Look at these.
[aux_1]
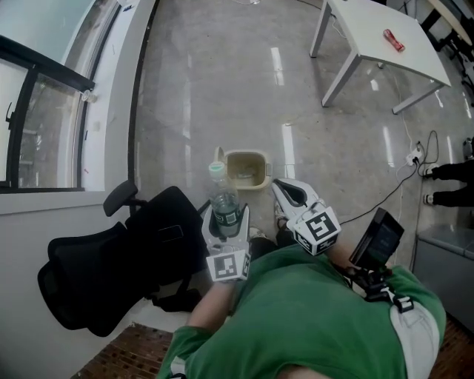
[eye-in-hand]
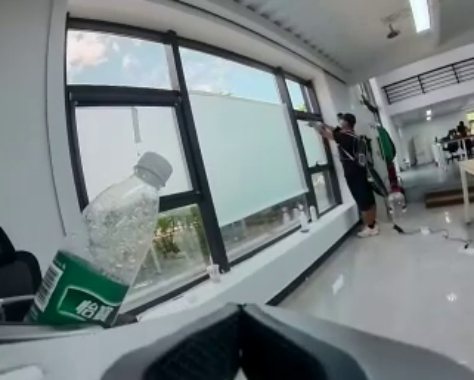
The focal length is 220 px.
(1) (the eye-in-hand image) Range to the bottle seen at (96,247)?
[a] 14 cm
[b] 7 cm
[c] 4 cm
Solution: [a]
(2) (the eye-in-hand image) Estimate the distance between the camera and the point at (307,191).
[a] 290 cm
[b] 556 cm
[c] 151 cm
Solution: [a]
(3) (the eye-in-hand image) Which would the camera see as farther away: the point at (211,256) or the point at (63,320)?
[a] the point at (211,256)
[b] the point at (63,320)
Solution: [a]
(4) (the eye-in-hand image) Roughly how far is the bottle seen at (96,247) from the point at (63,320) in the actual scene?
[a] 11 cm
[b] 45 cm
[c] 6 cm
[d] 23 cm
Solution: [c]
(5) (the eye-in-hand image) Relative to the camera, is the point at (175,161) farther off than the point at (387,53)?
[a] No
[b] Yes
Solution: [a]
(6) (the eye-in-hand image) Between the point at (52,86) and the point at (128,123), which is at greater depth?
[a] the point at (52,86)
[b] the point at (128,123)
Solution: [b]
